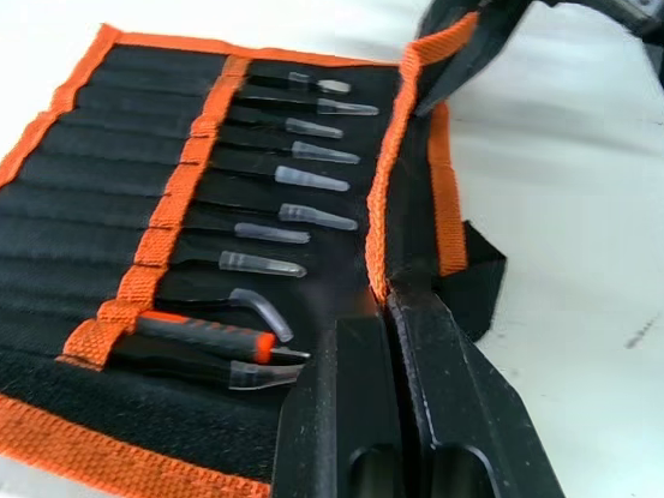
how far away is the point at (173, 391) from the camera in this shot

12.3 centimetres.

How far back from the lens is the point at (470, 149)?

20.5 centimetres.

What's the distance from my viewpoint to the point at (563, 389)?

13.8 centimetres.

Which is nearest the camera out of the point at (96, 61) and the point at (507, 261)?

The point at (507, 261).

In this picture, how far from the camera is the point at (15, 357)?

12.6 centimetres.

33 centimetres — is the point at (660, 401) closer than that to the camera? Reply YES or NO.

YES.

